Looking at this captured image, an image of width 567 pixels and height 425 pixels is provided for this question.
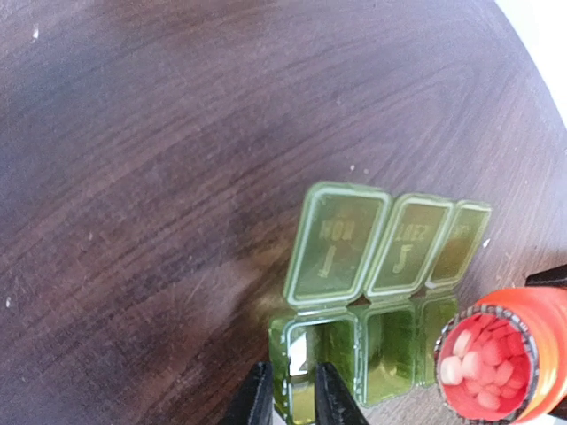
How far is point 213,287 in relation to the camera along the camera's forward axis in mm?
101

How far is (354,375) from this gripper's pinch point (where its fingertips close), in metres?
0.022

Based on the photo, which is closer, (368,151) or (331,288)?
(331,288)

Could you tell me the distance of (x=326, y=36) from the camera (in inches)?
5.41

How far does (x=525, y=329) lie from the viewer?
0.063m

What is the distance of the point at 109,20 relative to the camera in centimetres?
9.5

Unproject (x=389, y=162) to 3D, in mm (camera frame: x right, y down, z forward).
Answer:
(48, -29, 140)

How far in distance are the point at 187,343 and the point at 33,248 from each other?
0.066 meters

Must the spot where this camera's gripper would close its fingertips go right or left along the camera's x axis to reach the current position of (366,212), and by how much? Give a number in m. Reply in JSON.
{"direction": "right", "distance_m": 0.021}

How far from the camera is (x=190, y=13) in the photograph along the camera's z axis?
0.110 meters

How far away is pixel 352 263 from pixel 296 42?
110mm

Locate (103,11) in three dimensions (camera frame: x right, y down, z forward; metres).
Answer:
(-0.086, -0.096, 0.094)

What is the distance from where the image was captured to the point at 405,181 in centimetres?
14.2

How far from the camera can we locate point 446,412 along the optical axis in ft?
0.452

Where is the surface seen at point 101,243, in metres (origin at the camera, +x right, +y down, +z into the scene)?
(-0.065, 0.007, 0.088)

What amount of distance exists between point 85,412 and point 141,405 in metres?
0.023

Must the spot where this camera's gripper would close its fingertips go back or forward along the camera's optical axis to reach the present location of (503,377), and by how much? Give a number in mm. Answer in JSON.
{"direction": "back", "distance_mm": 23}

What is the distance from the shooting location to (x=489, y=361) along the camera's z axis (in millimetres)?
76

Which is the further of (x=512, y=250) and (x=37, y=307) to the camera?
(x=512, y=250)

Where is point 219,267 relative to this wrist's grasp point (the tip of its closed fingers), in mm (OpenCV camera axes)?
(-27, -36, 10)

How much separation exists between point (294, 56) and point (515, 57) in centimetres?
32.7

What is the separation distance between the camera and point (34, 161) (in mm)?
80

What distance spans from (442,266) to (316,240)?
59 millimetres

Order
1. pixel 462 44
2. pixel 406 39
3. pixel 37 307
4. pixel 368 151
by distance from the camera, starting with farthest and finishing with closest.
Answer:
pixel 462 44 > pixel 406 39 > pixel 368 151 > pixel 37 307

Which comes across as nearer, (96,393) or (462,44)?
(96,393)

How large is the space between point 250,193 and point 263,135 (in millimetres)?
25

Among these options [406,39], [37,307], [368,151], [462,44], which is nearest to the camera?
[37,307]
